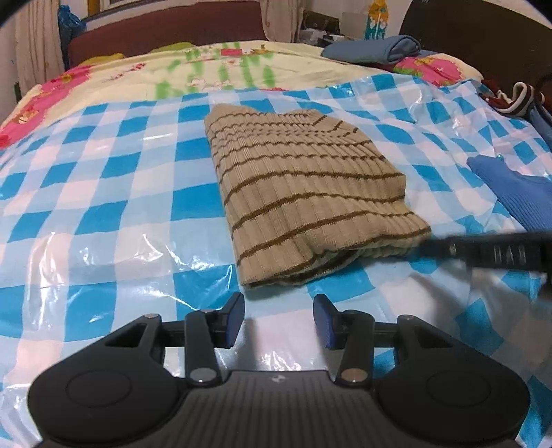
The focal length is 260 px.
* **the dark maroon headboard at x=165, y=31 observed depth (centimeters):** 132.6
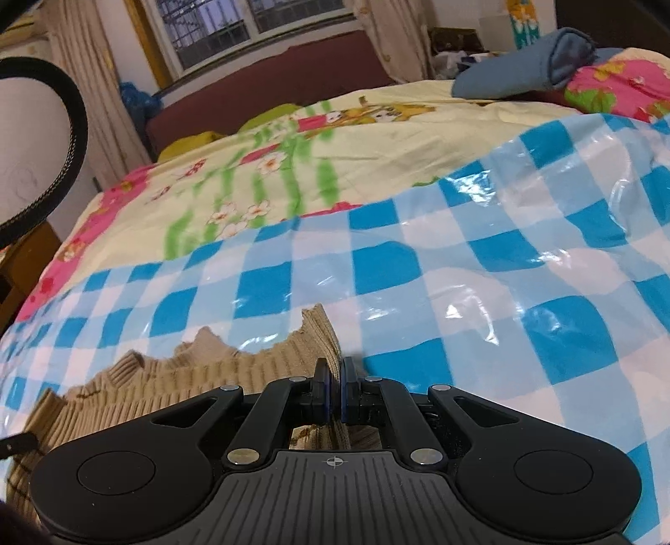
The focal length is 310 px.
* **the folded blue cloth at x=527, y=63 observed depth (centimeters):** 39.4
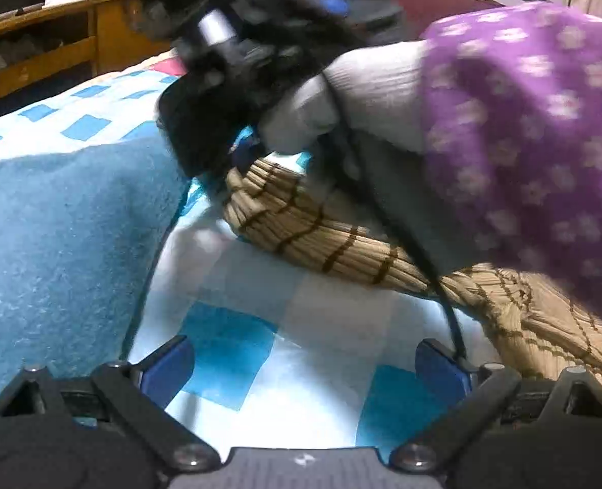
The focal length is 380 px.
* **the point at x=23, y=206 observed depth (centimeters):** 18.2
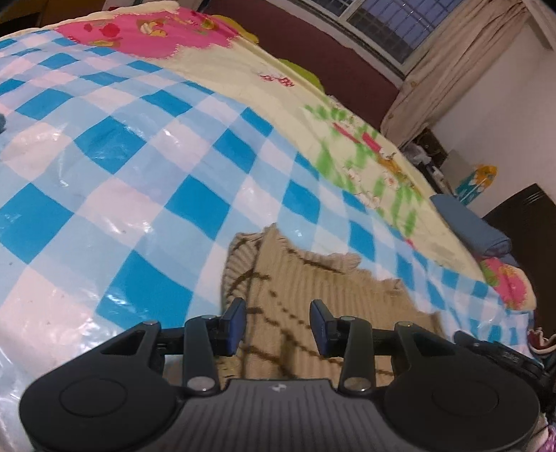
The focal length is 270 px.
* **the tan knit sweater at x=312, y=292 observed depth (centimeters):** 24.7
